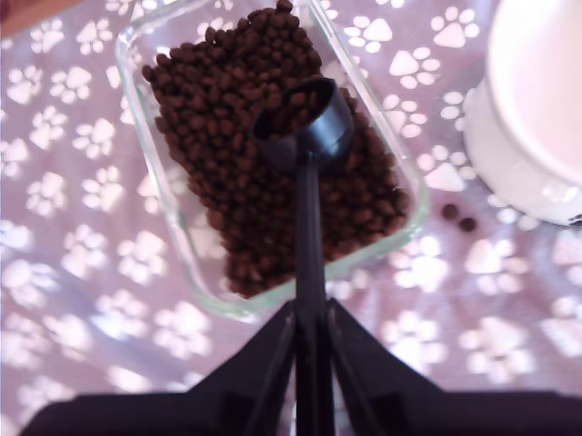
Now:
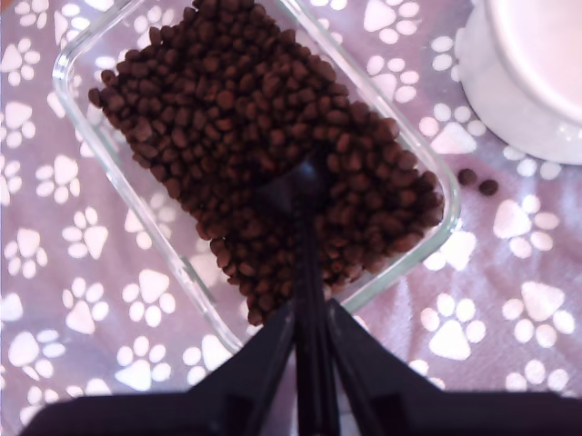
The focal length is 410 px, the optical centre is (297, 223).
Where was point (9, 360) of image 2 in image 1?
[2, 280]
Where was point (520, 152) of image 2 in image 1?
[504, 202]
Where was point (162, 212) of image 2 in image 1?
[175, 183]
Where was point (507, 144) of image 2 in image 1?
[493, 193]
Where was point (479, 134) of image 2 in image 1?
[469, 179]
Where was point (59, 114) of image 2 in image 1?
[113, 85]
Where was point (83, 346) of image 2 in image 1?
[69, 285]
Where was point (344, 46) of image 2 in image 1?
[368, 81]
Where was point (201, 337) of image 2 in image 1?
[177, 301]
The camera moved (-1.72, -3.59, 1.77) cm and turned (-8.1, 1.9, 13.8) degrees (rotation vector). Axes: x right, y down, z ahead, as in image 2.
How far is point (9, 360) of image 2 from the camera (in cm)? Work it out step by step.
Match in image 1: (2, 280)
Lens distortion: small
With the camera's turn undone = (2, 280) rotated by (8.1, -1.9, -13.8) degrees = (3, 293)
Disparity in y = 293 − 360 = -67 px
Pixels from centre = 293 − 223 = 70 px
Depth = (focal length × move down − pixels from centre × move ahead) / disparity = (410 × (-3.59) − 70 × 1.77) / (-67) = (-1471.9 − 123.9) / (-67) = -1595.8 / (-67) = 23.8 cm
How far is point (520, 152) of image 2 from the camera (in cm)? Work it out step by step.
Match in image 1: (504, 202)
Lens distortion: small
With the camera's turn undone = (504, 202) rotated by (8.1, -1.9, -13.8) degrees = (474, 96)
Disparity in y = 96 − 152 = -56 px
Pixels from centre = 96 − 223 = -127 px
Depth = (focal length × move down − pixels from centre × move ahead) / disparity = (410 × (-3.59) − (-127) × 1.77) / (-56) = (-1471.9 − (-224.79)) / (-56) = -1247.11 / (-56) = 22.3 cm
